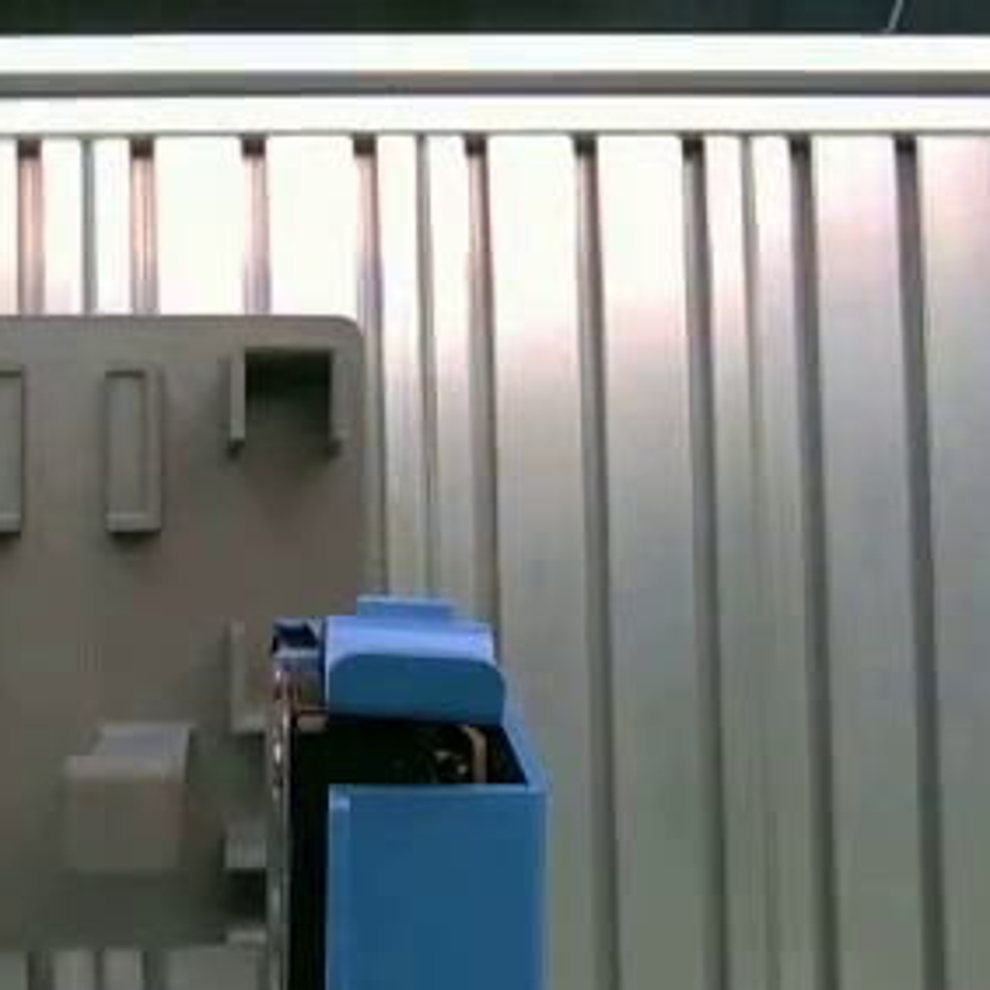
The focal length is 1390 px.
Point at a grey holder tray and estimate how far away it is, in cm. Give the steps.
Pixel: (40, 529)
Opposite edges: (62, 320), (62, 946)
Size in pixels = 946 - 320 = 626 px
Real size ≈ 21.5 cm
Depth = focal length × real size / size in pixels = 1390 × 21.5 / 626 = 47.7 cm
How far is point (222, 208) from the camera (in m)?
0.490
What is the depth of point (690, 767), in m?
0.492
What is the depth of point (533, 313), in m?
0.495
